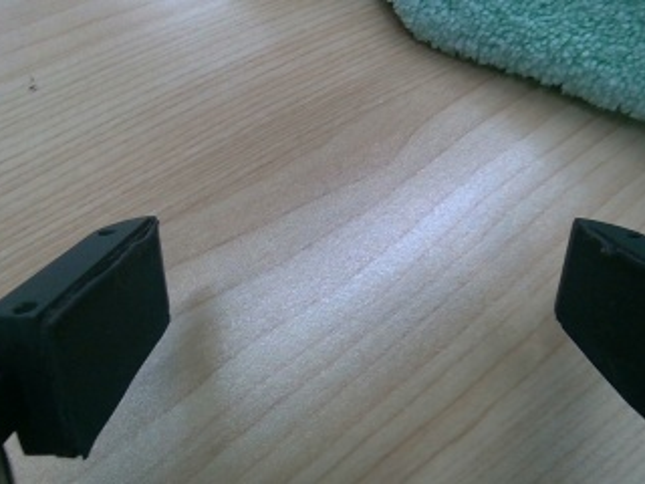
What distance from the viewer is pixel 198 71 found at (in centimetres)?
14.4

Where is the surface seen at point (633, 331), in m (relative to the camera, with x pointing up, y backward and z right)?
(-0.016, -0.074, 0.054)

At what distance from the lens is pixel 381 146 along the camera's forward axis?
0.132 metres

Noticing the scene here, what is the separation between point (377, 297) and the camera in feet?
0.372

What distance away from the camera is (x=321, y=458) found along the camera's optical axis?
9.9cm

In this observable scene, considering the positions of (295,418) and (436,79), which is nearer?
(295,418)

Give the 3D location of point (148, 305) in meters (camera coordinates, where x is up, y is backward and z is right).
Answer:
(-0.013, -0.088, -0.035)

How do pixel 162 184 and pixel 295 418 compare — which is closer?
pixel 295 418

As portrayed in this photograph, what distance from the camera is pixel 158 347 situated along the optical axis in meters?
0.109

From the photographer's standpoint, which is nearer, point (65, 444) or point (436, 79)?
point (65, 444)

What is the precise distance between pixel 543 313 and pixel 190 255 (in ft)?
0.308

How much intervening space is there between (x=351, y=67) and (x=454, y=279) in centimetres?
7.8

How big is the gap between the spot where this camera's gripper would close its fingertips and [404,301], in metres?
0.025

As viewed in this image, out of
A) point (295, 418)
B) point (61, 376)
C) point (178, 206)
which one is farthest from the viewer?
point (178, 206)

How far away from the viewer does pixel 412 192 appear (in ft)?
0.411

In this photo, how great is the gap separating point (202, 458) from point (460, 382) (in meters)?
0.063

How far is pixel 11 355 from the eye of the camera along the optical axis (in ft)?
0.203

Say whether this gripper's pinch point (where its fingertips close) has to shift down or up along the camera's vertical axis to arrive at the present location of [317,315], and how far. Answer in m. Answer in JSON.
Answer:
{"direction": "down", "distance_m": 0.023}

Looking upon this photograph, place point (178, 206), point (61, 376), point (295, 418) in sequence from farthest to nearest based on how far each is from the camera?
point (178, 206) → point (295, 418) → point (61, 376)

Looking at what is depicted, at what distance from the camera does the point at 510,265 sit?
0.116 metres

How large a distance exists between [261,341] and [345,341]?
21 mm

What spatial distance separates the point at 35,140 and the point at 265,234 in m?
0.078

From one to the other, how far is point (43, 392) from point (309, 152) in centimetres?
9.1

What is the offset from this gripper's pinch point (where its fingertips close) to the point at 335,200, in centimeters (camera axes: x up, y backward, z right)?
(0.7, -1.7, -0.4)

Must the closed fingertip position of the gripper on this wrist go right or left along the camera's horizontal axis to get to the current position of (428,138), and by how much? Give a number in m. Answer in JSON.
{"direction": "right", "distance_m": 0.025}

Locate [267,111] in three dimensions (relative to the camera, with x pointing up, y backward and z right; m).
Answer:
(0.041, -0.137, -0.017)

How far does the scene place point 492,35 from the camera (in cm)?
13.8
